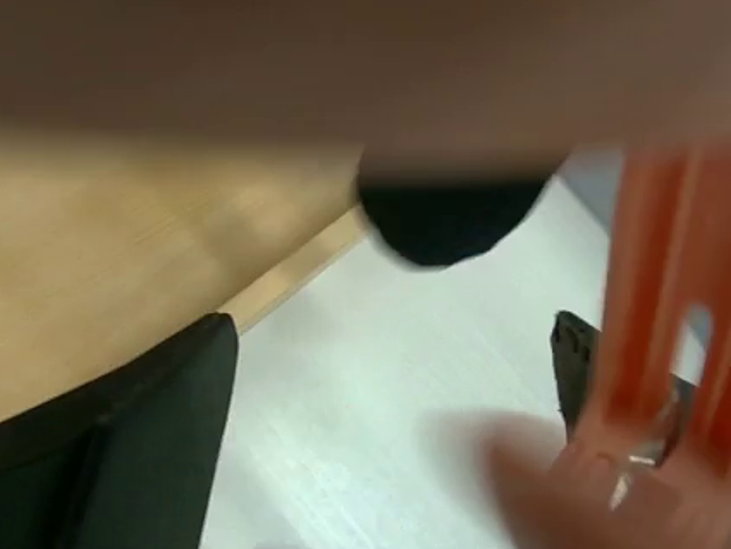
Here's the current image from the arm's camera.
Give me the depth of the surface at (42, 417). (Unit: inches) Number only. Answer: 3.6
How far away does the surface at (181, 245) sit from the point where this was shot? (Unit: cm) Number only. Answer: 44.1
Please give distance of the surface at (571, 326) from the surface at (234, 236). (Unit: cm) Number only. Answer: 34.6
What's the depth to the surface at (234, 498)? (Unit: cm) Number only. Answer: 40.7
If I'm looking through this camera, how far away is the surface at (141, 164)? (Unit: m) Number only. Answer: 0.449
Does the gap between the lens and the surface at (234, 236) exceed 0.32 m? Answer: Yes.
